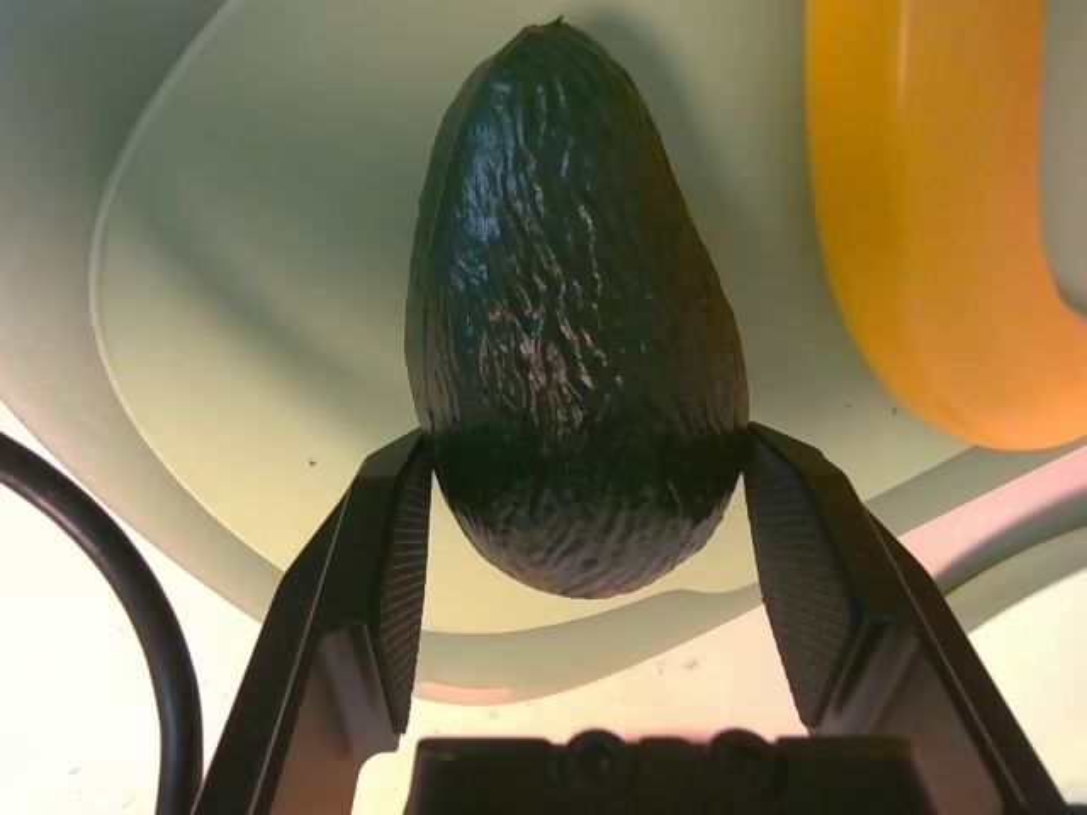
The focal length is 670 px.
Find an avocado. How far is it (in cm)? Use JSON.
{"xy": [580, 381], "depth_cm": 9.6}
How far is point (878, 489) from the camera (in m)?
0.189
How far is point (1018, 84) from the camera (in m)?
0.110
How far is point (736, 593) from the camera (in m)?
0.205
